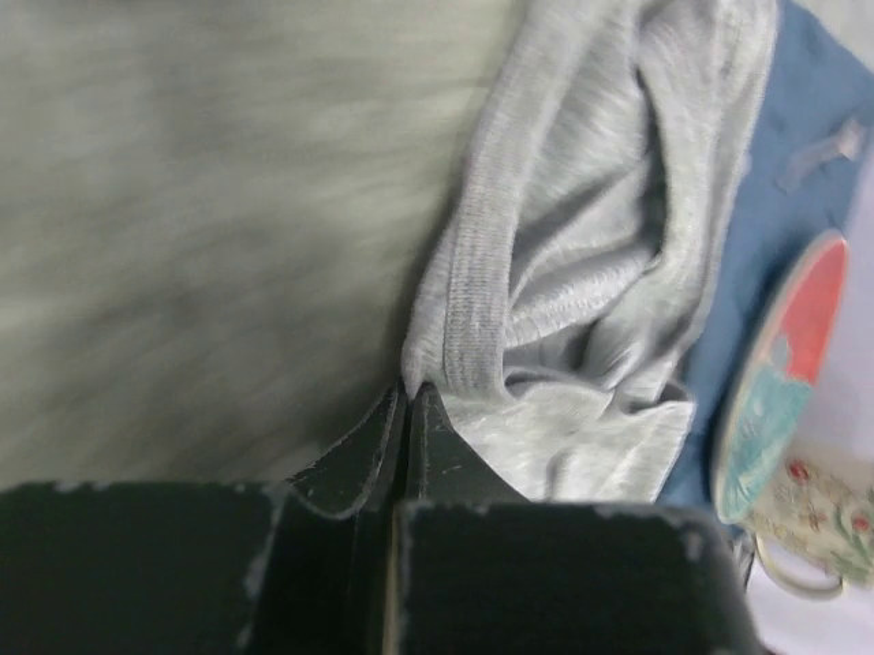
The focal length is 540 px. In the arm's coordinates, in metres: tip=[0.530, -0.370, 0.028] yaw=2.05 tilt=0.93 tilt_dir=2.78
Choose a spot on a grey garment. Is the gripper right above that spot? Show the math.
Grey garment: at (566, 289)
Going straight down, the gripper lands at: (410, 392)
Error right in the image ≈ 0.054 m
Error up in the image ≈ 0.022 m
Image right, in the arm's axes = (cos(yaw), sin(yaw)) = (cos(2.05), sin(2.05)) = (-0.461, 0.887)
Image up, in the arm's axes = (-sin(yaw), cos(yaw)) = (-0.887, -0.461)
Move = error right · image right + error up · image up = 0.054 · (-0.461, 0.887) + 0.022 · (-0.887, -0.461) = (-0.044, 0.038) m
New position = tip + move = (0.530, -0.370) + (-0.044, 0.038) = (0.486, -0.332) m
Distance to move = √((-0.044)² + 0.038²) = 0.058 m
Lined up (within 0.02 m)? 0.058 ≥ 0.02, so no
